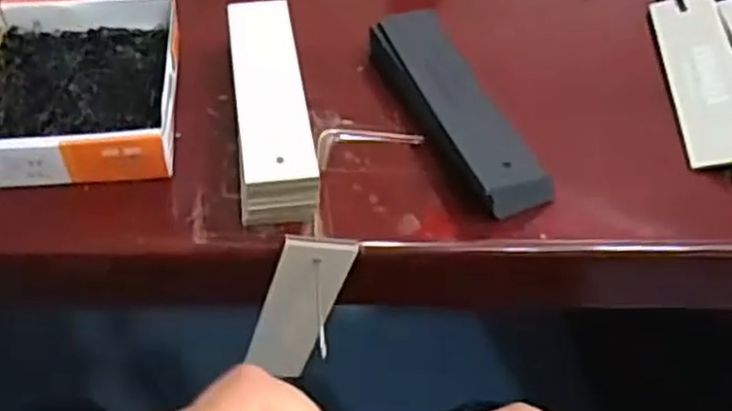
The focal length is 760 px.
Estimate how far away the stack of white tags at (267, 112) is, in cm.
37.8
